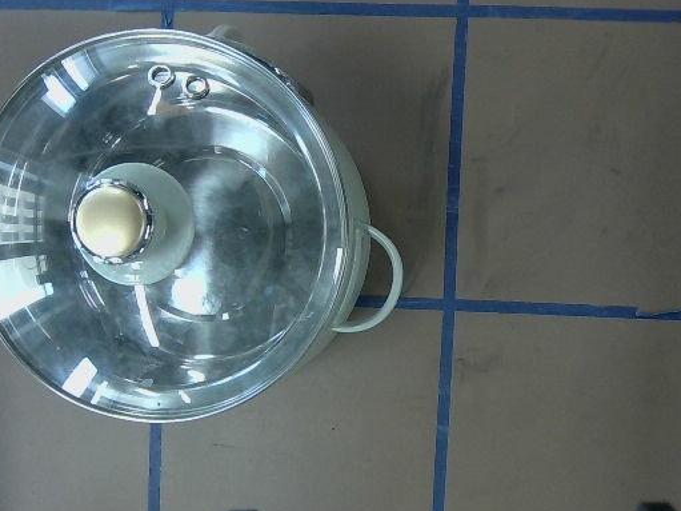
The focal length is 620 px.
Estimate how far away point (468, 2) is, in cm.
49.9
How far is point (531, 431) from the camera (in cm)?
51.7
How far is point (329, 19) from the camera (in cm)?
50.4
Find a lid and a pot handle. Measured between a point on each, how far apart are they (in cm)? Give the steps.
Lid: at (159, 214), depth ≈ 33.5 cm
Pot handle: at (381, 238), depth ≈ 39.4 cm
Gap across the image ≈ 12.0 cm
Depth gap = 39.4 - 33.5 = 5.9 cm
Total distance = √(gap across the image² + depth gap²) = √(12.0² + 5.9²) = 13.4 cm
